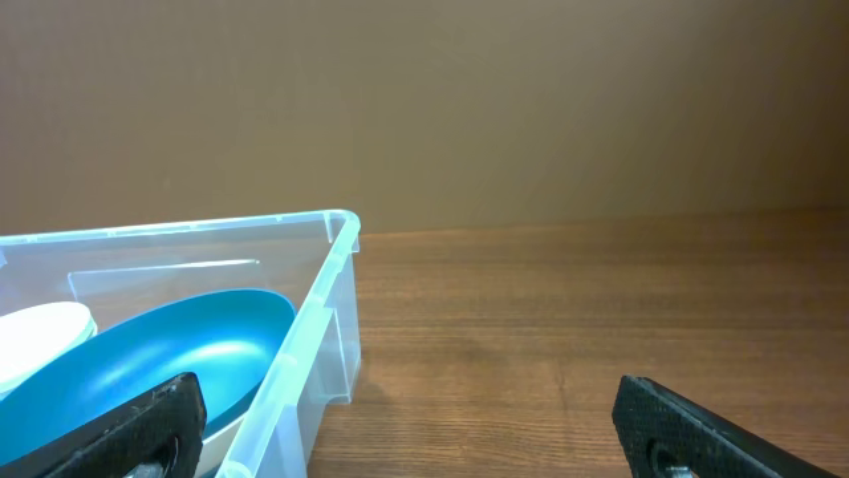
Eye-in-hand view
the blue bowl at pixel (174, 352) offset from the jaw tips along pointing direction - 222 mm.
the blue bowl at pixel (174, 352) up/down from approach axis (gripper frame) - Down 173 mm.
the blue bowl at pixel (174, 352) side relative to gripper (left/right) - Left.
